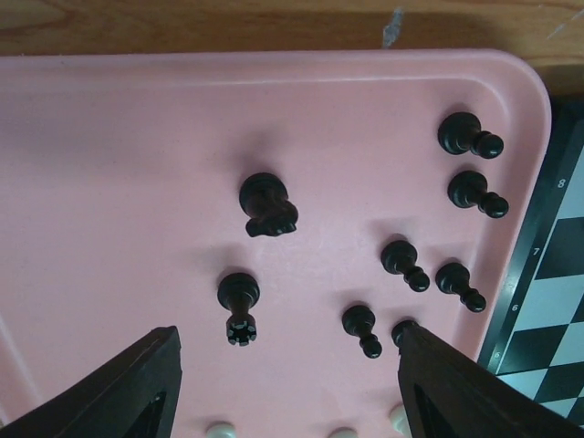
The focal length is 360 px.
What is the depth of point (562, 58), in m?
0.132
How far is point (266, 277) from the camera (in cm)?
15.2
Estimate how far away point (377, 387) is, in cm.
19.8
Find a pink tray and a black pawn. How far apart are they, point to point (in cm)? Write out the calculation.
Pink tray: pixel (129, 152), depth: about 12.0 cm
Black pawn: pixel (461, 134), depth: about 12.8 cm
Offset in the image plane: about 11.6 cm
Depth offset = 12.8 - 12.0 = 0.8 cm
Distance = sqrt(offset in the image plane^2 + depth offset^2) = sqrt(11.6^2 + 0.8^2) = 11.6 cm
